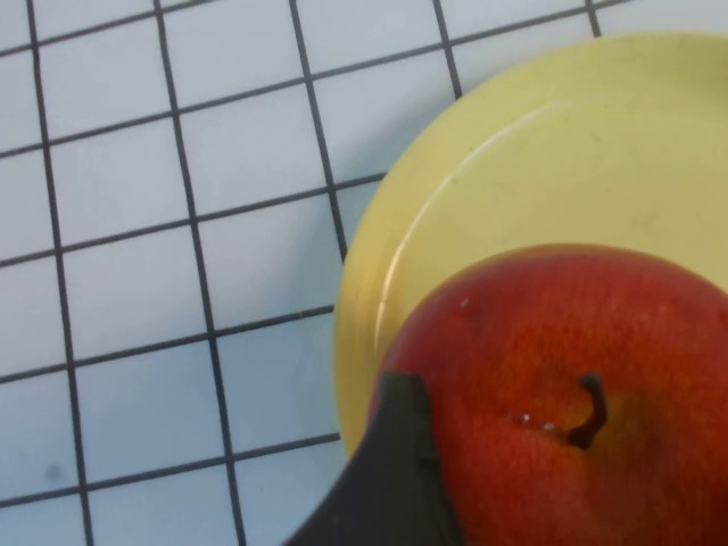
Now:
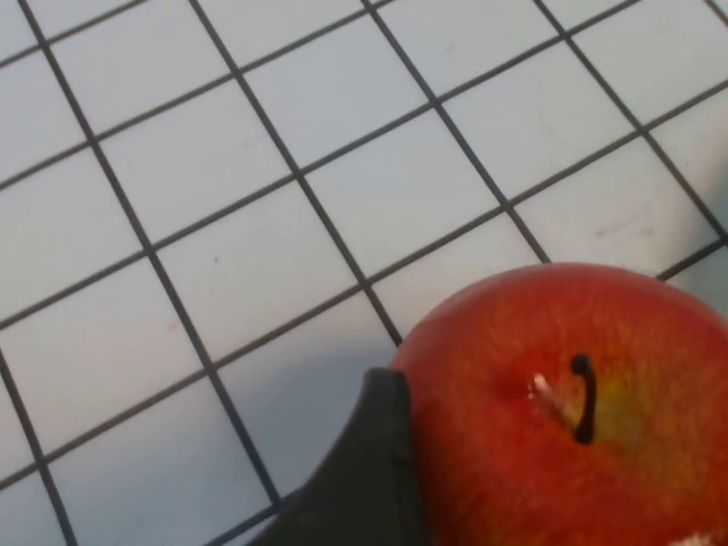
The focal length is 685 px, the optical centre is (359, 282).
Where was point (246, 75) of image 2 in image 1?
out of view
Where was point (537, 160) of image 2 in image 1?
out of view
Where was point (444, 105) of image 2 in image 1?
out of view
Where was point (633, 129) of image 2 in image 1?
out of view
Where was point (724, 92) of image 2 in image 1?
out of view
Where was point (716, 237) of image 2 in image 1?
out of view
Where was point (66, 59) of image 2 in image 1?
out of view
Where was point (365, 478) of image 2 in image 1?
on the gripper
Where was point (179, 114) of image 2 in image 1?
out of view
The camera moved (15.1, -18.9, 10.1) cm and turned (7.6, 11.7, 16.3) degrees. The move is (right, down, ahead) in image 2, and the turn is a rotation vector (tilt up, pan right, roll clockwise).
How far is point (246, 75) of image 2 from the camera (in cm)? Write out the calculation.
In image 1: out of view, so can't triangulate
Estimated depth: about 21.9 cm
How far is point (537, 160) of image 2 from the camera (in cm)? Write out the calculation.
In image 1: out of view, so can't triangulate
Estimated depth: about 20.6 cm
